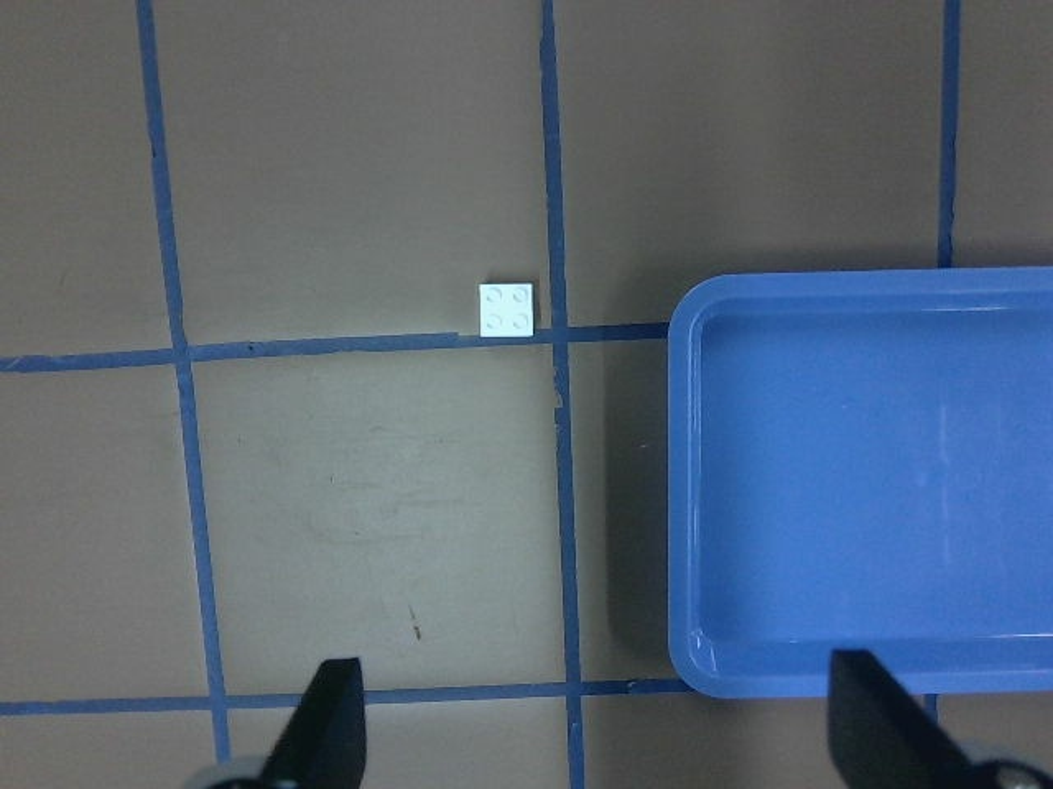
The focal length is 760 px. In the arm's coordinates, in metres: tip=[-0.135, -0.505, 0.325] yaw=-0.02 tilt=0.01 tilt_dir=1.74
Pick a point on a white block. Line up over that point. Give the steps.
White block: pixel (505, 304)
Going straight down, the gripper lands at: (555, 434)
Offset right in the picture ≈ -0.030 m
Offset up in the picture ≈ 0.083 m
Picture right, in the arm's axes = (cos(yaw), sin(yaw)) = (cos(-0.02), sin(-0.02)) = (1.000, -0.020)
Picture up, in the arm's axes = (-sin(yaw), cos(yaw)) = (0.020, 1.000)
Move = offset right × picture right + offset up × picture up = -0.030 × (1.000, -0.020) + 0.083 × (0.020, 1.000) = (-0.028, 0.084) m
Goal = tip + move = (-0.135, -0.505) + (-0.028, 0.084) = (-0.163, -0.421) m
Distance to move = √((-0.028)² + 0.084²) = 0.089 m
Lined up already (within 0.02 m)? 0.089 ≥ 0.02, so no
